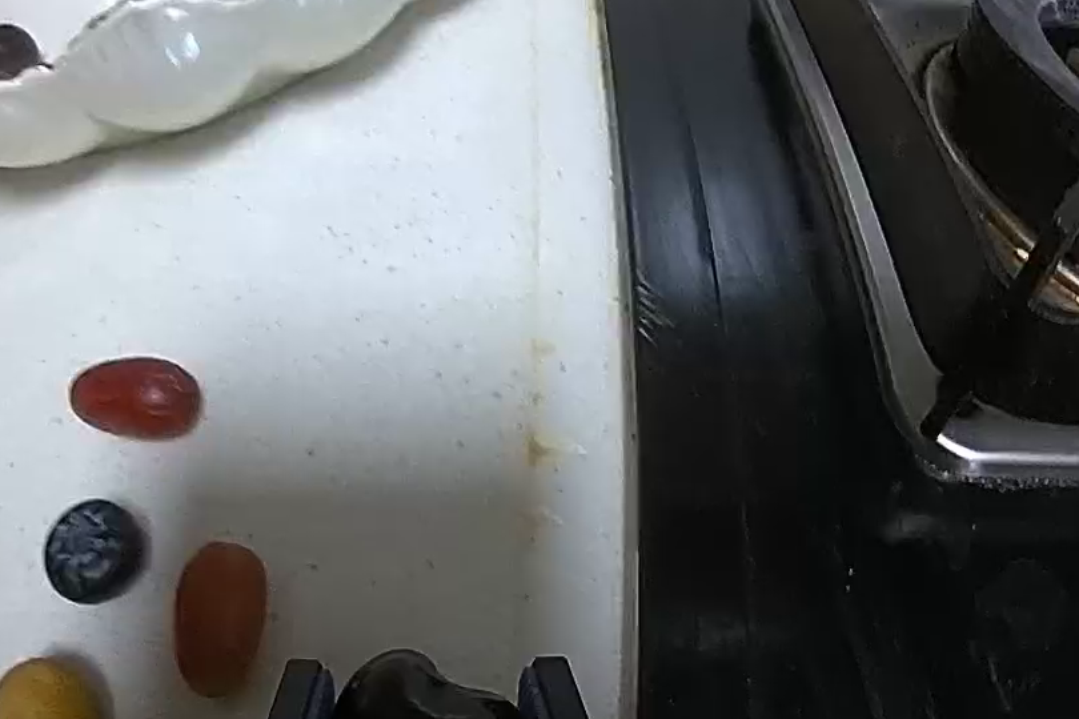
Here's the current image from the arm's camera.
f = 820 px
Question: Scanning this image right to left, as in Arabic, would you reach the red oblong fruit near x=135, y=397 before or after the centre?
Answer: after

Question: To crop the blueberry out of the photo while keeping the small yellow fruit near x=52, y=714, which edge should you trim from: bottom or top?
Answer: top

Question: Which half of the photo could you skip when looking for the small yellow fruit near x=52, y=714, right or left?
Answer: right

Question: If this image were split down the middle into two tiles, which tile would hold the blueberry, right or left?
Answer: left

